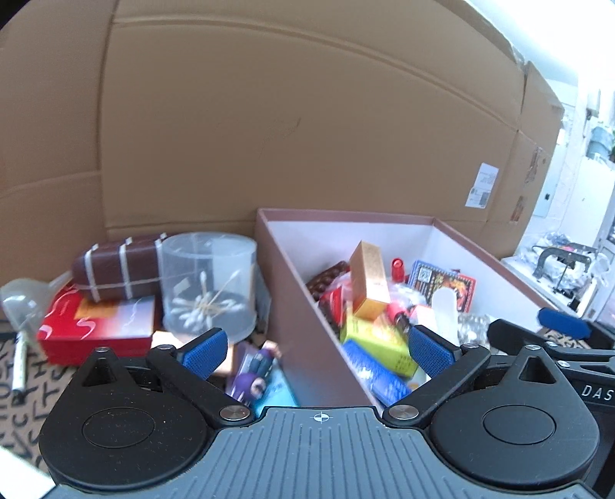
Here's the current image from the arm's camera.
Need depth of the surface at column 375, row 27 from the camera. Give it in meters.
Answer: 0.251 meters
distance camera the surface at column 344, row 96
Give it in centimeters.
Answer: 29.1 centimeters
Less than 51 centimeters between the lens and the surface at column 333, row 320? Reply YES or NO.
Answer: YES
